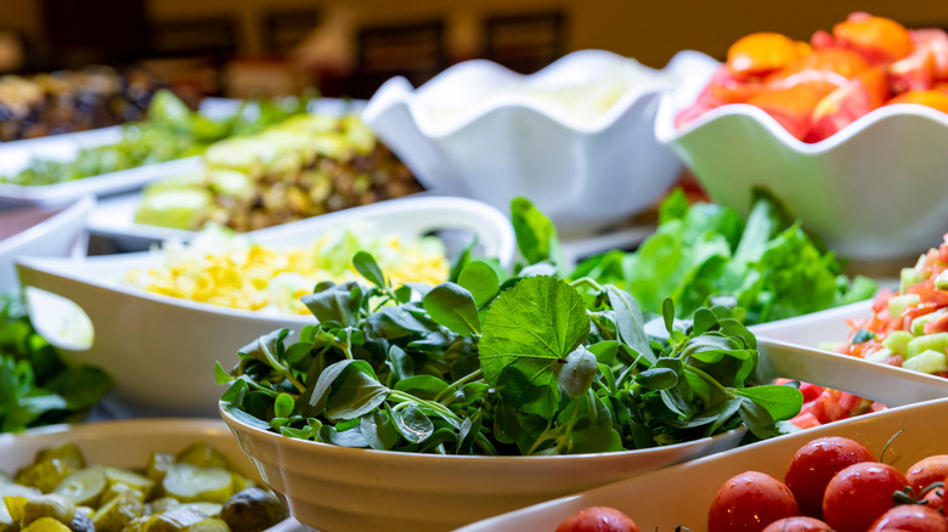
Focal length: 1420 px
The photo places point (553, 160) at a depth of 866 mm.
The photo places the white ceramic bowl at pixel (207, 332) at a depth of 676 mm.
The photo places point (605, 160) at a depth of 867 mm.
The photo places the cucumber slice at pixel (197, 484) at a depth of 659 mm.
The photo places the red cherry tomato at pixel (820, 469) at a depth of 488 mm.
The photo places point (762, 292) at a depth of 694 mm.
